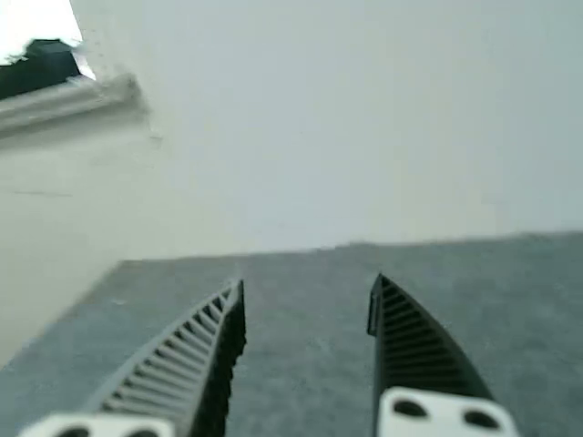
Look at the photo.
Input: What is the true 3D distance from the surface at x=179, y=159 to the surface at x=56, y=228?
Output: Approximately 0.25m
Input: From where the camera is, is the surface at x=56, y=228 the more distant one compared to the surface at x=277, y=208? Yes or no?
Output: Yes
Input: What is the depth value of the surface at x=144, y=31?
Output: Approximately 0.45m
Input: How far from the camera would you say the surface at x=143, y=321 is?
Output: Approximately 0.48m
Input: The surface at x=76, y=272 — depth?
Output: Approximately 0.66m
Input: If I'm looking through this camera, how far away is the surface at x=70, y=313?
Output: Approximately 0.53m
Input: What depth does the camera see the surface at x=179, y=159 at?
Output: Approximately 0.52m
